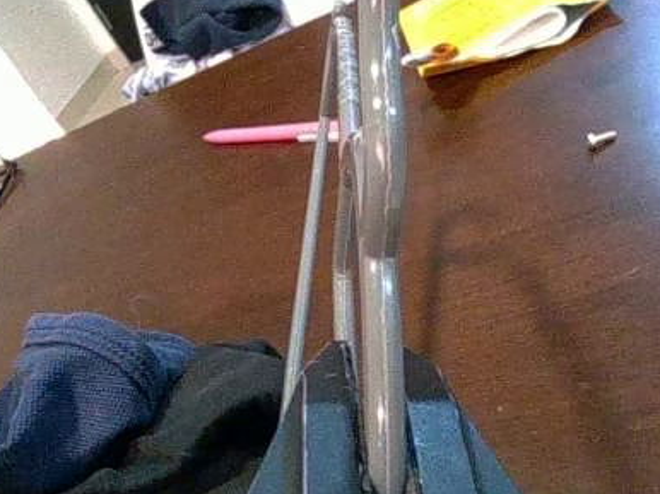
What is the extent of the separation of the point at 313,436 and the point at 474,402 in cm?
19.0

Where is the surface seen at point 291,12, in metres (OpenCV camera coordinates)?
(-0.058, -0.350, 1.015)

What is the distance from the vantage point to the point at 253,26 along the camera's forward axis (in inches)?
35.33

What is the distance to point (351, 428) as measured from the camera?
7.9 centimetres

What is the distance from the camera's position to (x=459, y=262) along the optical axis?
0.314 m

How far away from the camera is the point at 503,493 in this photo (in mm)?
73

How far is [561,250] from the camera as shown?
0.961ft

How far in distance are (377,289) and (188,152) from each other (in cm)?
48.9

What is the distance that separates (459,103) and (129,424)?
11.46 inches

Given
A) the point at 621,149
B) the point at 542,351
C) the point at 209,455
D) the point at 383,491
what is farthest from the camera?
the point at 621,149

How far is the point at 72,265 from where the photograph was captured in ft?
1.610

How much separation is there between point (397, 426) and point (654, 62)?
35.0 centimetres

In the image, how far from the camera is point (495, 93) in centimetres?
40.6

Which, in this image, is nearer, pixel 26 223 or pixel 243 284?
pixel 243 284

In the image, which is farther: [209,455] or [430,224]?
[430,224]

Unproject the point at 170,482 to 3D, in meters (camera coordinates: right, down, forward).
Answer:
(-0.047, 0.069, 0.191)

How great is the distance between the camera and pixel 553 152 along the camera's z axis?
343mm

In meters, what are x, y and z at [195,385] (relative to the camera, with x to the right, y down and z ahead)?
(-0.044, 0.045, 0.216)

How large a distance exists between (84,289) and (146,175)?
13.5cm

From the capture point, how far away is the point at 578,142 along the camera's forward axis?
13.39 inches

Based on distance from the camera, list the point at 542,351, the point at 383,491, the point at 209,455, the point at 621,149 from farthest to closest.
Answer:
1. the point at 621,149
2. the point at 542,351
3. the point at 209,455
4. the point at 383,491

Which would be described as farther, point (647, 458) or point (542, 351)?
point (542, 351)

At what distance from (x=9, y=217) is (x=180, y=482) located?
535 millimetres
